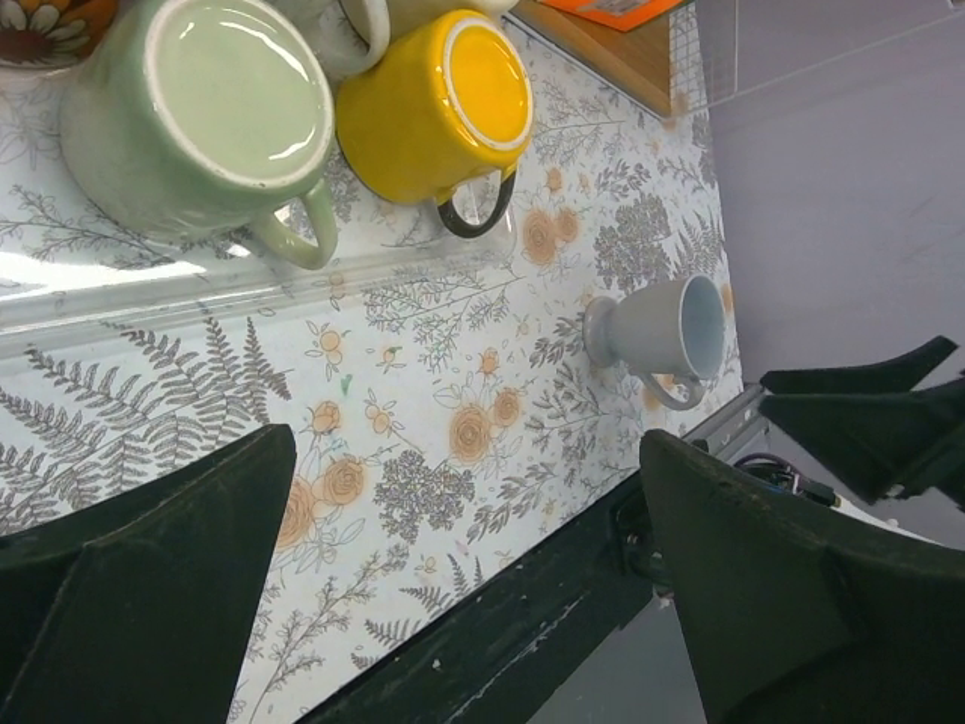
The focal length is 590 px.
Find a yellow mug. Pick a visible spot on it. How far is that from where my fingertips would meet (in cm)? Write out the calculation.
Where the fingertips would meet: at (465, 439), depth ≈ 14.9 cm
Yellow mug: at (438, 116), depth ≈ 29.7 cm
Ahead = object depth - fingertip depth = 29.7 - 14.9 = 14.8 cm
Right of the fingertips ≈ -1.5 cm
Down from the fingertips ≈ -14.4 cm
Straight-line distance = sqrt(ahead^2 + right^2 + down^2) = sqrt(14.8^2 + (-1.5)^2 + (-14.4)^2) = 20.7 cm
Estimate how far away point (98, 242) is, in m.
0.260
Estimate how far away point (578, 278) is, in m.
0.515
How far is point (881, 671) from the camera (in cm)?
6.3
